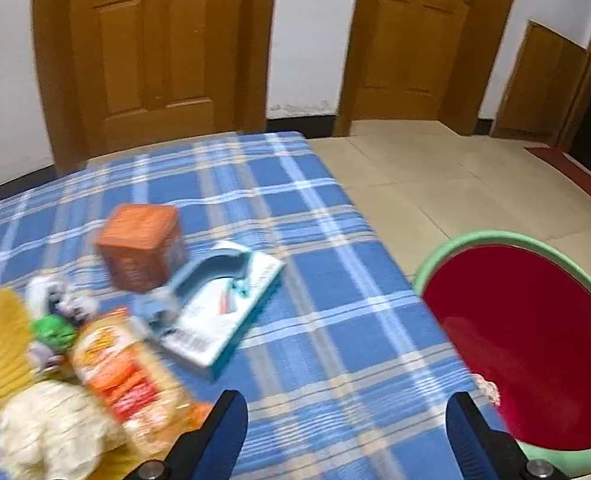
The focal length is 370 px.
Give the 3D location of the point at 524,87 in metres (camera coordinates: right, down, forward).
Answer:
(1.440, -1.097, 1.933)

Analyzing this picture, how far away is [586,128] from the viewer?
2.061 metres

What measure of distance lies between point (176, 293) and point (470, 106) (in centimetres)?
228.7

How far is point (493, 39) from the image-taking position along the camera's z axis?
5.484 feet

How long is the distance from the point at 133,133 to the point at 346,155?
41.03 inches

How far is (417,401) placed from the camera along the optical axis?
181 millimetres

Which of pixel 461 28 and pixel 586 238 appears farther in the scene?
pixel 461 28

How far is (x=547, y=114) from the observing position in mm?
2144

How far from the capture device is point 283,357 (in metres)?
0.204

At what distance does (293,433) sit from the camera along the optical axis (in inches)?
6.59

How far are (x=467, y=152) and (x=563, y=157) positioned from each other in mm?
1073

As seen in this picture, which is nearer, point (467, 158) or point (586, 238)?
point (586, 238)

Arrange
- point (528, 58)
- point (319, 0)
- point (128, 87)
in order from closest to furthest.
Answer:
point (319, 0) < point (128, 87) < point (528, 58)

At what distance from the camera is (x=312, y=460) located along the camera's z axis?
156 mm

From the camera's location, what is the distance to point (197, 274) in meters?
0.211

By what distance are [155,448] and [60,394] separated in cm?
5.0

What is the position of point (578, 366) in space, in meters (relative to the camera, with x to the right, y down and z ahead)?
(0.310, 0.129, 0.294)

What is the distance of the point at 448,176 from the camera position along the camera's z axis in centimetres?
160.8

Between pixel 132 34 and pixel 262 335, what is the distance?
5.504ft

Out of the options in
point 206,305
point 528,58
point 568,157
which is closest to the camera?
point 206,305

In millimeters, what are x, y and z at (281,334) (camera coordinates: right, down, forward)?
(-9, 57, 215)

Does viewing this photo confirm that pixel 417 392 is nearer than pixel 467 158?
Yes

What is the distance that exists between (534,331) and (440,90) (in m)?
2.131
